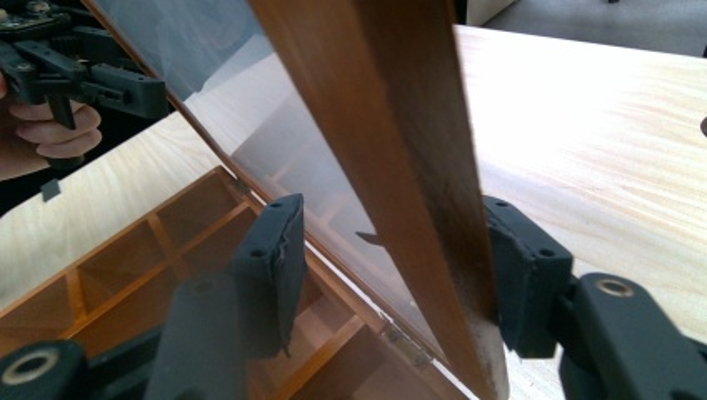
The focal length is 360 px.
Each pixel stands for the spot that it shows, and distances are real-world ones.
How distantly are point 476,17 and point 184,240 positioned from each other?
1.773 m

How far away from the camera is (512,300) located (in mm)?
77

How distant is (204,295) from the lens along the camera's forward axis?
0.213 feet

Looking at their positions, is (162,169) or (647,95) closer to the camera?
(647,95)

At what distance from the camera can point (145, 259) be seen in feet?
0.911

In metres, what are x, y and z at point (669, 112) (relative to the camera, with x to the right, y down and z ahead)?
(0.248, -0.068, 0.282)

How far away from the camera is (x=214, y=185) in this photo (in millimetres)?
298

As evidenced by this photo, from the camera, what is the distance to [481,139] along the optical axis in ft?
1.041

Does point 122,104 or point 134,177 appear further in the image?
point 134,177

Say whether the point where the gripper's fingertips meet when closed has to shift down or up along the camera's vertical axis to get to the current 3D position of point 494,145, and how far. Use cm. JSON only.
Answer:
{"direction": "up", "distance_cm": 5.2}

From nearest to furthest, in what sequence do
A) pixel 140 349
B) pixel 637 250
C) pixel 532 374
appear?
pixel 140 349, pixel 532 374, pixel 637 250

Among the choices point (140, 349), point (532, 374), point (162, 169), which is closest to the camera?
point (140, 349)

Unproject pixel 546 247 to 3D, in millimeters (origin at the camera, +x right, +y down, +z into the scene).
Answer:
(39, 10, 73)

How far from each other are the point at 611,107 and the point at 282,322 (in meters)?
0.339

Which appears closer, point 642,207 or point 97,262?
point 642,207

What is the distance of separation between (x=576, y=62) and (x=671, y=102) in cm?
9.7

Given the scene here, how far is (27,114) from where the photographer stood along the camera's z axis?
244 mm

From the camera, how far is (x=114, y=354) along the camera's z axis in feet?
0.203

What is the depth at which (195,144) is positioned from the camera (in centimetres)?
45.5

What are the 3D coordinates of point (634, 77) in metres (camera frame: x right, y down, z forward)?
(0.251, -0.109, 0.321)

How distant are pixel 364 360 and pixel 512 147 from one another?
212 mm

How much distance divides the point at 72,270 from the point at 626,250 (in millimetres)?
369

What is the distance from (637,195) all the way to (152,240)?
13.67 inches

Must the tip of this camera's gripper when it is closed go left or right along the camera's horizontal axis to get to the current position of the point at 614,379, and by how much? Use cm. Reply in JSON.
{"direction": "right", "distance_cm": 2.8}

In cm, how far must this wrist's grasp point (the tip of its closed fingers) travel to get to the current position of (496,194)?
18.7

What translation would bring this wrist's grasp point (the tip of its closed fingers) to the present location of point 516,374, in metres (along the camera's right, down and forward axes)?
(0.076, 0.084, 0.074)

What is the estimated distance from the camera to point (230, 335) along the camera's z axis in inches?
2.16
